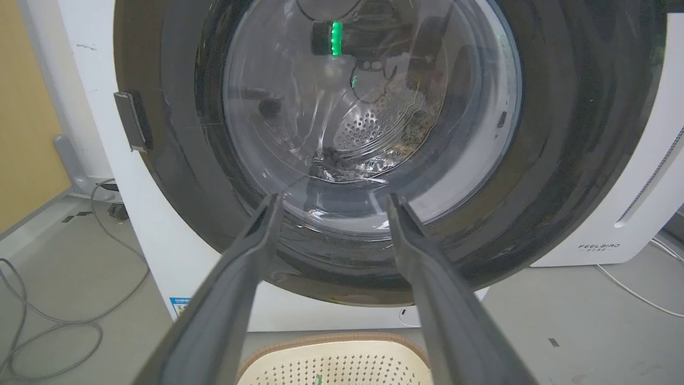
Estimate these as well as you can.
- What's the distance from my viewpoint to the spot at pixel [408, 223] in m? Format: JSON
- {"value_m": 0.088}
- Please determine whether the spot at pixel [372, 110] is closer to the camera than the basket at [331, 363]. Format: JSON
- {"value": true}
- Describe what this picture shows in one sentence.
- A gripper's two dark fingers reach toward the round, see-through door of a white front-loading washing machine, with a pale perforated basket on the floor below.
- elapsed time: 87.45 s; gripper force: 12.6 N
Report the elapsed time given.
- 87.45 s
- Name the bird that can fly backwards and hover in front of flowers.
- The hummingbird can hover at flowers and fly backwards.
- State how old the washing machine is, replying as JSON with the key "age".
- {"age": "can't tell from the photo"}
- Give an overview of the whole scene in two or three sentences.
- A white appliance with a large round door, dark around the rim and clear in the middle, fills most of the view, and green light reflects in the door. Two dark gripper fingers point toward it from the bottom, above a cream-coloured basket with small holes. Cables lie on the grey floor at both sides, and part of another white object stands at the right.
